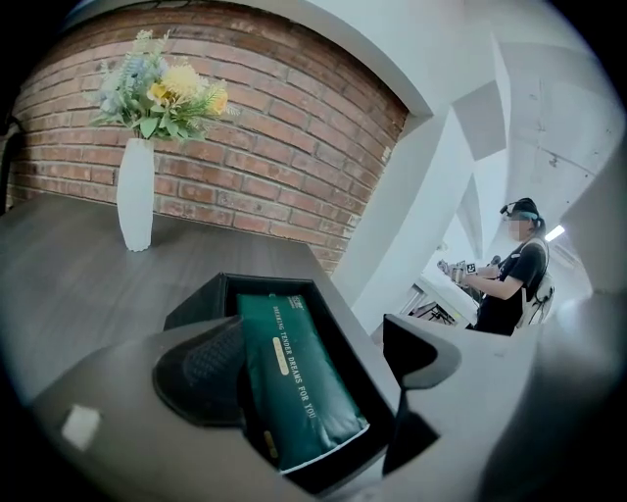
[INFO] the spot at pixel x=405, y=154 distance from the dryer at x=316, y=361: no dryer visible
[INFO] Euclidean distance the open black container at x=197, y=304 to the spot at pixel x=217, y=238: 27.9 centimetres
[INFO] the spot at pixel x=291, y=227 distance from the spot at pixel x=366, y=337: 40.2 centimetres
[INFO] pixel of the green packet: x=295, y=378
